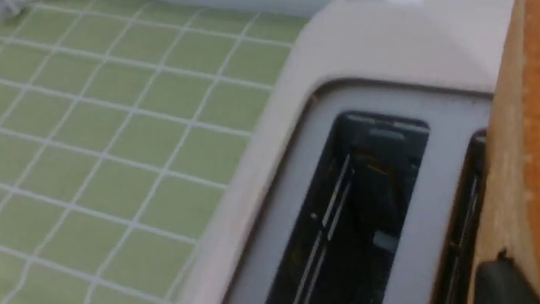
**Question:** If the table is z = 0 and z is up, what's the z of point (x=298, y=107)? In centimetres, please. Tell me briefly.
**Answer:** It's 16.8 cm up.

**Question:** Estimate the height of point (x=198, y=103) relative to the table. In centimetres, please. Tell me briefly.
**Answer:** Its height is 0.0 cm.

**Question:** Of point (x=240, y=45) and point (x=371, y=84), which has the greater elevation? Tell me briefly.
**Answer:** Point (x=371, y=84) is higher.

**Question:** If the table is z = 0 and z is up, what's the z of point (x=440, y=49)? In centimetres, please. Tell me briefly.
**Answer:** Its height is 17.0 cm.

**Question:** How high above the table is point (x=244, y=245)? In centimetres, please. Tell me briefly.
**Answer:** It's 16.6 cm up.

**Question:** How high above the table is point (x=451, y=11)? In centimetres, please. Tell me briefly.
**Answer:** It's 17.0 cm up.

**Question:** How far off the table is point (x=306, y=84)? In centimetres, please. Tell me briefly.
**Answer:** Its height is 16.9 cm.

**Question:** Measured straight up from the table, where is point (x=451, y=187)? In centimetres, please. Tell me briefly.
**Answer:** It's 16.2 cm up.

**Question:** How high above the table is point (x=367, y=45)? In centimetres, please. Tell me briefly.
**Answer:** Its height is 17.0 cm.

